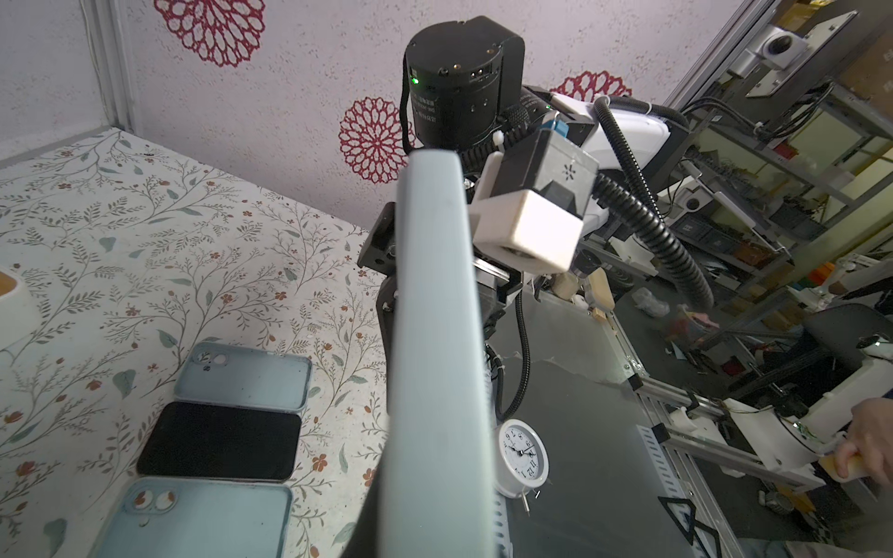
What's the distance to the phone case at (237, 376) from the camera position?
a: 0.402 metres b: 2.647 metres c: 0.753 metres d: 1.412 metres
a: 0.402 metres
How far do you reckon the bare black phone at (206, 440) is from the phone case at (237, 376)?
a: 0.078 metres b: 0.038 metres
a: 0.078 metres
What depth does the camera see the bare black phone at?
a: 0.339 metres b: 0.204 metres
a: 0.339 metres
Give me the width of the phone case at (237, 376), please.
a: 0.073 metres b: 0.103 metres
a: 0.073 metres
